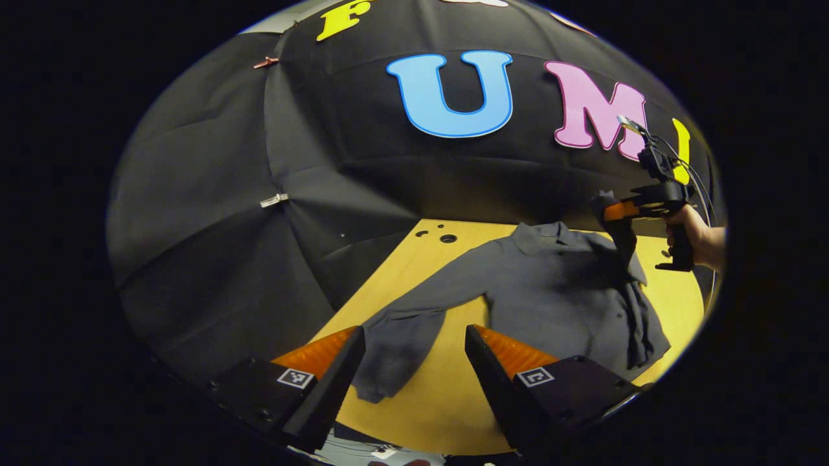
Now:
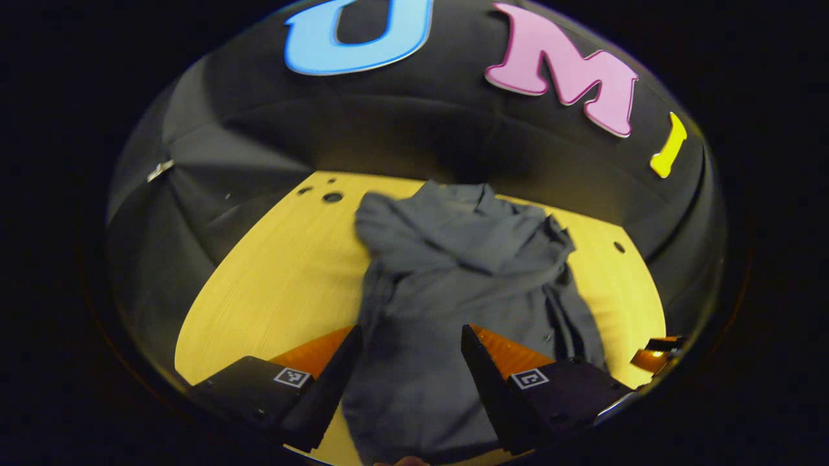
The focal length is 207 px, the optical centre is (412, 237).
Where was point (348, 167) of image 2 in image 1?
[451, 215]
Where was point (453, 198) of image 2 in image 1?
[540, 234]
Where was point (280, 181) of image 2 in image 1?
[390, 225]
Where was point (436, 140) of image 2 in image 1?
[525, 191]
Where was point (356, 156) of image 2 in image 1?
[462, 205]
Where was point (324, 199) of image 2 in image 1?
[441, 240]
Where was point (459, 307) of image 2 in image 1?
[564, 300]
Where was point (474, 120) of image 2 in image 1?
[549, 174]
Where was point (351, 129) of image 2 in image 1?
[461, 184]
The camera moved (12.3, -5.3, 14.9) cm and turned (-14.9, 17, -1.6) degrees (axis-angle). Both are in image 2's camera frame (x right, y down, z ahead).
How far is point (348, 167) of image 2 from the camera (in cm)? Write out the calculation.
In image 1: (451, 215)
Lens distortion: too large to triangulate
Depth ≈ 53.8 cm
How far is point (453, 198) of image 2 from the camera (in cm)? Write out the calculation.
In image 1: (540, 234)
Lens distortion: too large to triangulate
Depth ≈ 48.2 cm
